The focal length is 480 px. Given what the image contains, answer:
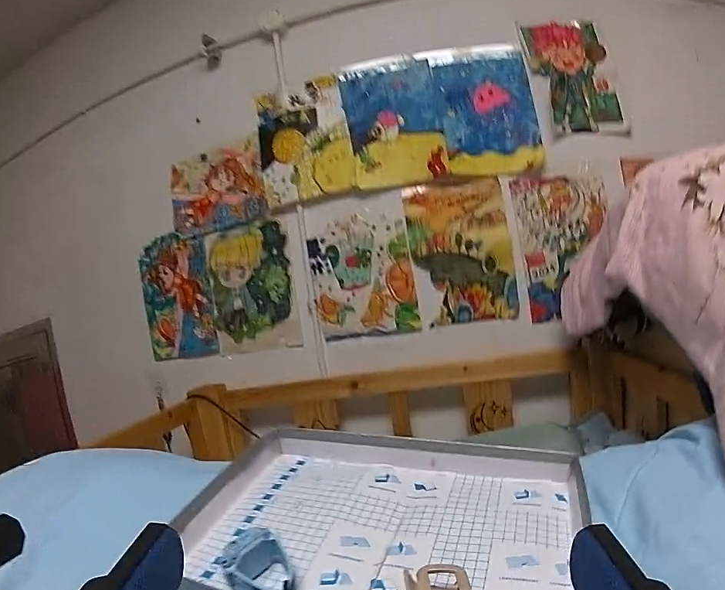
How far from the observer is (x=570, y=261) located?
112.9 cm

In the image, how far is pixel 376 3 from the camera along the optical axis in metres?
1.217

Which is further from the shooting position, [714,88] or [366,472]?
[714,88]

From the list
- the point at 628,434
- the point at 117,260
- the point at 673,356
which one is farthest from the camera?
the point at 117,260

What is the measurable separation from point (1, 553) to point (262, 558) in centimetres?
24.7

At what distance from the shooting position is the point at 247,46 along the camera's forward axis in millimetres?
1296

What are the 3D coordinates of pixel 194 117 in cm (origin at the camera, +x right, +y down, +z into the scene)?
(-50.5, -56.6, 133.1)

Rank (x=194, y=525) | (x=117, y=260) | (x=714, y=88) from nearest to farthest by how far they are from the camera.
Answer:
(x=194, y=525) < (x=714, y=88) < (x=117, y=260)

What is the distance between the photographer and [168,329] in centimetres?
135.5

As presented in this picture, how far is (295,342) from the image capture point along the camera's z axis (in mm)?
1273

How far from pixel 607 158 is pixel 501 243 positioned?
1.254ft

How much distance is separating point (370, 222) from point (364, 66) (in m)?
0.457

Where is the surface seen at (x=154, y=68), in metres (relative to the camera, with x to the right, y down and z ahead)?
(-0.684, -0.794, 1.361)

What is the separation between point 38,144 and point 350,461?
1770mm

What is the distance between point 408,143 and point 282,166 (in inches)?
13.60

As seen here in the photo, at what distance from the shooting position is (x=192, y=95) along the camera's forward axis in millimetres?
1332

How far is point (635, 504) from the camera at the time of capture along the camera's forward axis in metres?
0.334

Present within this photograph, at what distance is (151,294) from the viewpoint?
1.365 metres

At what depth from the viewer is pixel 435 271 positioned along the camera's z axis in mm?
1198

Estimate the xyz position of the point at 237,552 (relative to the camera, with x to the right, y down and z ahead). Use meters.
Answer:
(-0.099, 0.194, 0.318)

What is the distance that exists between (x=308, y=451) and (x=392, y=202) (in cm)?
81.9

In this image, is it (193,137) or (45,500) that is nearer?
(45,500)

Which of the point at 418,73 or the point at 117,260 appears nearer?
the point at 418,73
